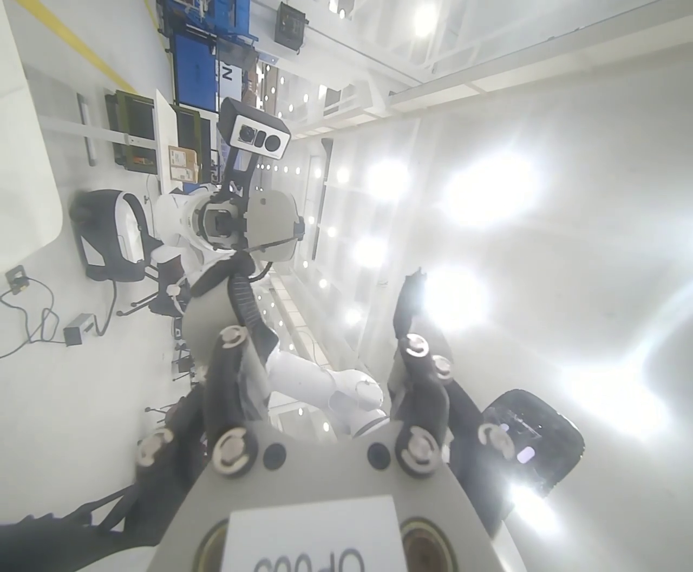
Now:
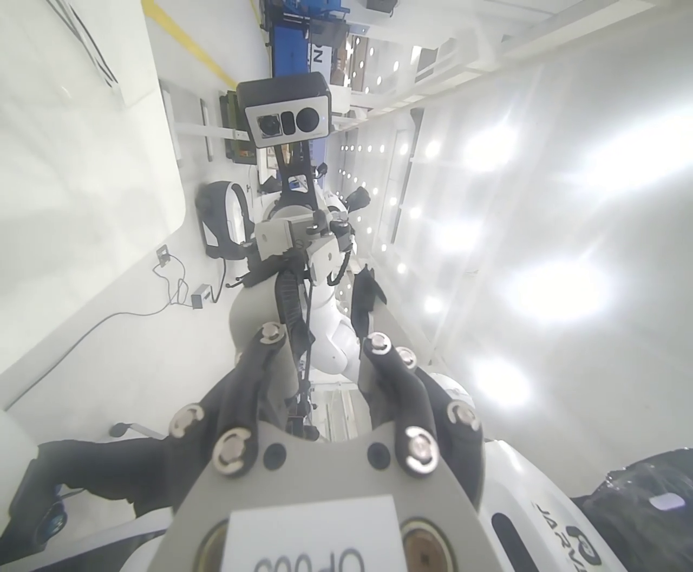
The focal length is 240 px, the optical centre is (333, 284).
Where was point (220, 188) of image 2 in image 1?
[106, 197]
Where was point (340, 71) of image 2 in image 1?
[251, 92]
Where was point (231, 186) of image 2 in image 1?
[123, 196]
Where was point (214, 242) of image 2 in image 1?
[99, 262]
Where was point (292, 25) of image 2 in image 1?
[197, 38]
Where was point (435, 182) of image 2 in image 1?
[347, 205]
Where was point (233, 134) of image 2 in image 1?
[124, 138]
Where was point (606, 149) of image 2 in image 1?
[463, 187]
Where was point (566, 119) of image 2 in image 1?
[437, 163]
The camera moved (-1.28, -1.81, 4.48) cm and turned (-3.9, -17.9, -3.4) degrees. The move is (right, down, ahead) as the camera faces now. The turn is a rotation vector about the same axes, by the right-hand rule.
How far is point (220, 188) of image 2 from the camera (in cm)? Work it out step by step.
Same point in image 1: (106, 197)
Lens distortion: small
Without the rotation = (106, 197) rotated by (3.9, 17.9, 3.4) degrees = (220, 188)
Shift in x = 220 − 220 = 0 px, too small to triangulate
Depth ≈ 203.1 cm
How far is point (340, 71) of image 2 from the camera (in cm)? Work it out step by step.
Same point in image 1: (251, 92)
Lens distortion: small
Without the rotation = (251, 92) rotated by (3.9, 17.9, 3.4) degrees = (338, 72)
Shift in x = 338 − 340 = -2 px, too small to triangulate
Depth ≈ 597.5 cm
